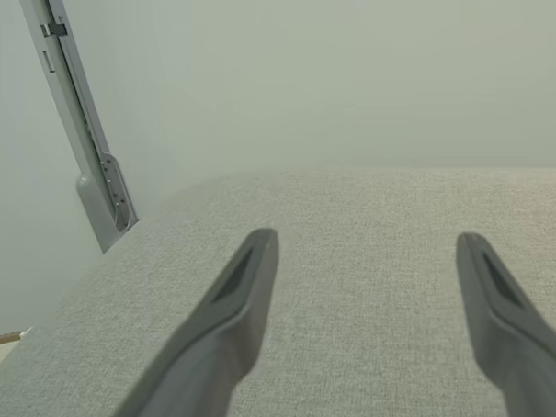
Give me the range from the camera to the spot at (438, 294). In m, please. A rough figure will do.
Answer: 0.29 m.
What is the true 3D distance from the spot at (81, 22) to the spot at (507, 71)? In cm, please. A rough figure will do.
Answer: 77 cm.
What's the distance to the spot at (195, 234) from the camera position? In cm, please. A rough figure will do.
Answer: 43 cm.
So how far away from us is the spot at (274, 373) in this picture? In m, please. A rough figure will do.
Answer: 0.26 m.
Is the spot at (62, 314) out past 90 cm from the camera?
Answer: Nope.
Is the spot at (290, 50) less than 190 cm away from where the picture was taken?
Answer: Yep.
